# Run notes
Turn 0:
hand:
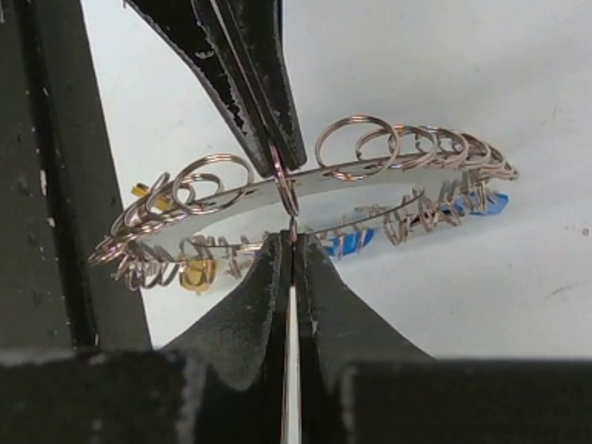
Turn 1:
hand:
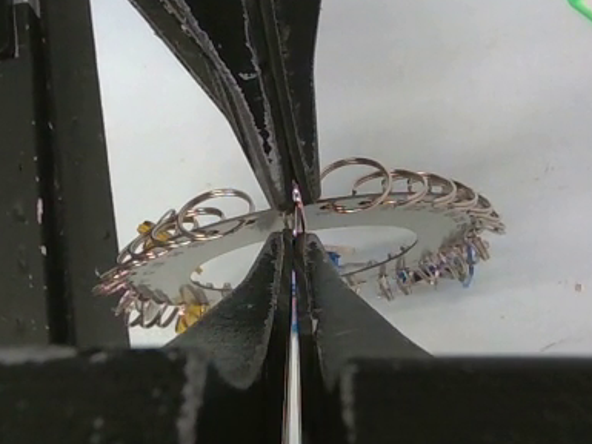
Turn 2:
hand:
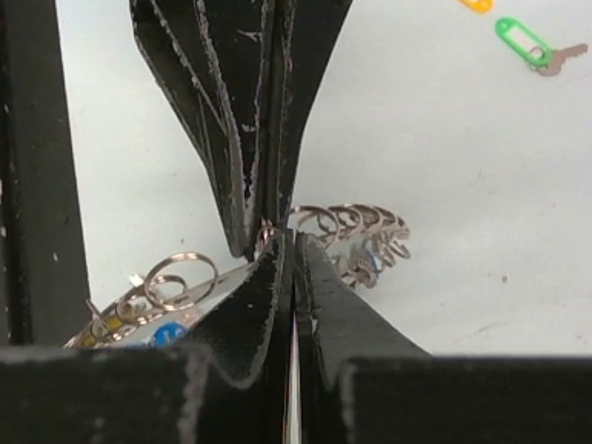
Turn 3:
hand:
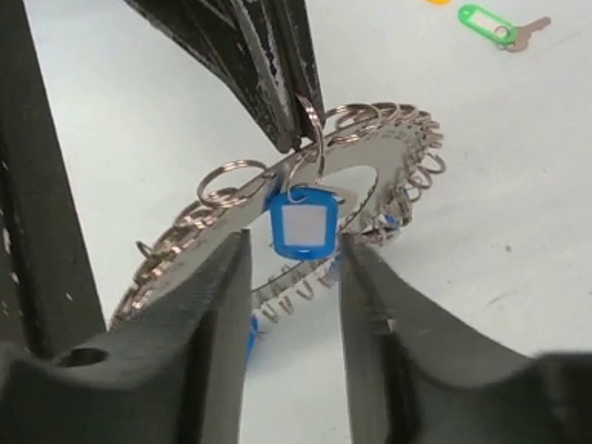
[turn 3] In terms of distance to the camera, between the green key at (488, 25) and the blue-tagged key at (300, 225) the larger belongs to the green key.
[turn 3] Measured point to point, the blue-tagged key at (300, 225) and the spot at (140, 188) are 0.22 meters apart.
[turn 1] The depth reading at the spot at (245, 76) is 0.13 meters.
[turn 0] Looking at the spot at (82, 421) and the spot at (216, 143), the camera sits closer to the spot at (82, 421).
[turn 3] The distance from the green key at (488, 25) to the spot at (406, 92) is 0.10 meters.
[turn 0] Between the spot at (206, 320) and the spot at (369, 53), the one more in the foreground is the spot at (206, 320).
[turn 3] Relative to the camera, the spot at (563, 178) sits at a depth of 0.41 meters.
